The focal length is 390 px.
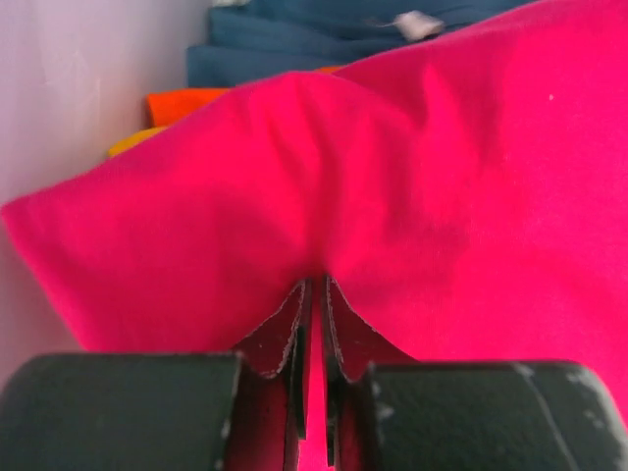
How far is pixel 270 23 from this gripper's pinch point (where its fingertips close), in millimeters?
149

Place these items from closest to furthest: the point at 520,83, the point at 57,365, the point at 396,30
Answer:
the point at 57,365, the point at 520,83, the point at 396,30

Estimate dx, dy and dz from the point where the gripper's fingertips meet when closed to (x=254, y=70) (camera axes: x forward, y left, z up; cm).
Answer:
(6.7, 3.5, 11.3)

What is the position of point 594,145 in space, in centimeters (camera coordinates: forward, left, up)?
(12.3, -8.9, 2.9)

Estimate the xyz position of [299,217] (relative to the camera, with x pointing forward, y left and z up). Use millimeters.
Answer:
(134, 7, 7)

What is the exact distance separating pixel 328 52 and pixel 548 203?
13.8 centimetres

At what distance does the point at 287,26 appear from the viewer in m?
0.206

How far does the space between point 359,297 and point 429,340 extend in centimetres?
2.9

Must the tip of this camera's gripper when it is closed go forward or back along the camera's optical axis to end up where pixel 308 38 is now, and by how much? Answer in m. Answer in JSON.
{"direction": "forward", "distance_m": 0.057}

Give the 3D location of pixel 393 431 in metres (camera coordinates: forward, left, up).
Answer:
(0.030, -0.006, -0.015)

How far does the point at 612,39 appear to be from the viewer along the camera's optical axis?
11.7 cm

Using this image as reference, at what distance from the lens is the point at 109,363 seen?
34 mm

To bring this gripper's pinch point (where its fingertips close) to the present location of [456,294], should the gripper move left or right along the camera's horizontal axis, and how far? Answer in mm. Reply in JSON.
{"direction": "right", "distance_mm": 50}

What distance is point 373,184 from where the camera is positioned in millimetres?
133

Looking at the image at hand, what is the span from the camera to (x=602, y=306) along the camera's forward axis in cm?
13.4

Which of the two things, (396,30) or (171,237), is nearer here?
(171,237)

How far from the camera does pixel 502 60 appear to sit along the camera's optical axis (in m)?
0.122

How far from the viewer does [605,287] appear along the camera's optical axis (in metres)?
0.133

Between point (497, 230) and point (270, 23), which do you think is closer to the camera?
point (497, 230)

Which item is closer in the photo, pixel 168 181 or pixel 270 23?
pixel 168 181

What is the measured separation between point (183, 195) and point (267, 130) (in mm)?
36

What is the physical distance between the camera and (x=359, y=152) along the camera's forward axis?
13.1 centimetres

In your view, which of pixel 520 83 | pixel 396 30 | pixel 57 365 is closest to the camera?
pixel 57 365

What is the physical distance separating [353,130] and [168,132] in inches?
2.43

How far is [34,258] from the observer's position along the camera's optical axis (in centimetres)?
12.1

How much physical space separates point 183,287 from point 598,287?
0.473 feet

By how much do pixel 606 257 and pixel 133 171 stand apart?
16.1cm
